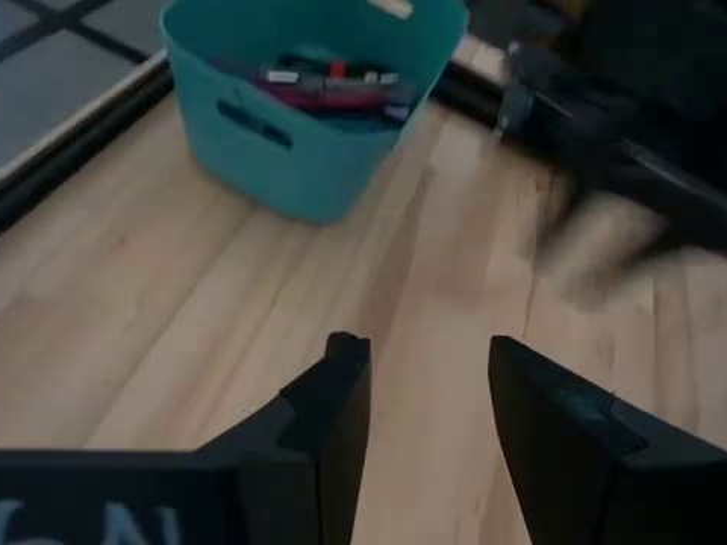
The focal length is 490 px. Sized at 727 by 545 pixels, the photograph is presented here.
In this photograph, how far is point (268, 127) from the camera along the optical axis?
0.356 metres

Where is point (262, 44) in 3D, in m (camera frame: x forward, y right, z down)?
(0.487, -0.098, -0.223)

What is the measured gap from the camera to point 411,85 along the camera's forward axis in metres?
0.527

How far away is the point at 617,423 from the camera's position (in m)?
0.065

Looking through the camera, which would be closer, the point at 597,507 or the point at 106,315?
the point at 597,507

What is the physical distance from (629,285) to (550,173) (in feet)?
0.528

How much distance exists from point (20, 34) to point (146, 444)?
74.06 inches

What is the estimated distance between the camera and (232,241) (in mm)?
401

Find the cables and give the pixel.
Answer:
(318,84)

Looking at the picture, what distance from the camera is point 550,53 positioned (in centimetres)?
25.2

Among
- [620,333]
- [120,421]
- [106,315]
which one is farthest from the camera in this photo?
[620,333]

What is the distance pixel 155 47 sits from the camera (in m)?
1.790

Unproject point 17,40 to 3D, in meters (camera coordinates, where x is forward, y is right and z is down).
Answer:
(1.635, -1.106, -0.745)

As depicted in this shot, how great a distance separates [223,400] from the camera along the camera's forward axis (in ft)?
1.082

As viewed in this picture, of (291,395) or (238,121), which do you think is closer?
(291,395)

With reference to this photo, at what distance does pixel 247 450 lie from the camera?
0.060 meters

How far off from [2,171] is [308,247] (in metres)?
0.226
